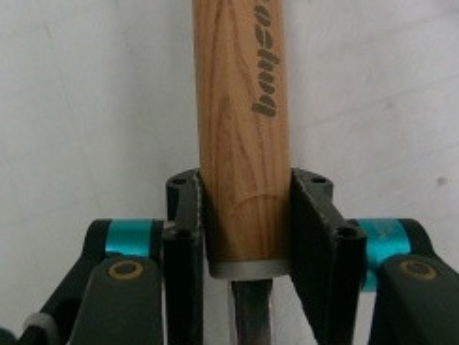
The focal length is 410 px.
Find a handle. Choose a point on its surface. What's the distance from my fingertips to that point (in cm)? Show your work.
Where the fingertips would meet: pixel (235, 212), depth ≈ 11.2 cm
Handle: pixel (243, 117), depth ≈ 8.2 cm
Ahead = object depth - fingertip depth = 8.2 - 11.2 = -3.0 cm
Right of the fingertips ≈ -0.1 cm
Down from the fingertips ≈ -2.1 cm
Distance = sqrt(ahead^2 + right^2 + down^2) = sqrt((-3.0)^2 + (-0.1)^2 + (-2.1)^2) = 3.7 cm
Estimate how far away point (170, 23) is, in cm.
12.8
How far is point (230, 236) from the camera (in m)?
0.08
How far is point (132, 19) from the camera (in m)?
0.13
